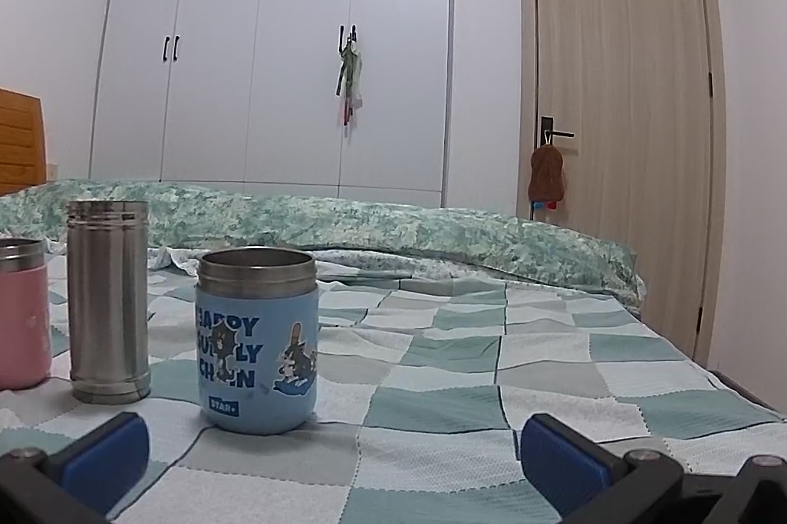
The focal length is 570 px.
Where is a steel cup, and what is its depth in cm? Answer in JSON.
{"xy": [107, 302], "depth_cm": 37.8}
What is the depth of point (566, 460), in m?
0.110
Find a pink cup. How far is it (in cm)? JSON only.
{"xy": [2, 313], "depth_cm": 37.1}
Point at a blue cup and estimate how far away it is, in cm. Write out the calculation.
Pixel: (257, 340)
Edges: (196, 340), (317, 340)
Span in the image = 317 − 196 = 121 px
Actual span ≈ 7.6 cm
Distance = focal length × actual span / span in the image = 570 × 7.6 / 121 = 35.8 cm
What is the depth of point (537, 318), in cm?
73.3
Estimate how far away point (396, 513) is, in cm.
24.6
